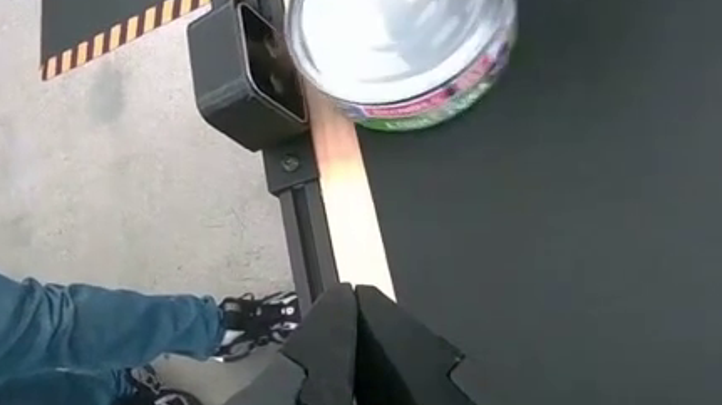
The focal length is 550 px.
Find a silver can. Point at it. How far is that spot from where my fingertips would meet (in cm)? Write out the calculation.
Where the fingertips would meet: pixel (363, 304), depth ≈ 10.9 cm
Silver can: pixel (401, 7), depth ≈ 19.9 cm
Ahead = object depth - fingertip depth = 19.9 - 10.9 = 9.0 cm
Right of the fingertips ≈ 2.3 cm
Down from the fingertips ≈ -9.3 cm
Total distance = √(ahead² + right² + down²) = √(9.0² + 2.3² + (-9.3)²) = 13.1 cm
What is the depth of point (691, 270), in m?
0.170
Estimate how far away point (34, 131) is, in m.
1.662
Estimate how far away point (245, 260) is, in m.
1.232
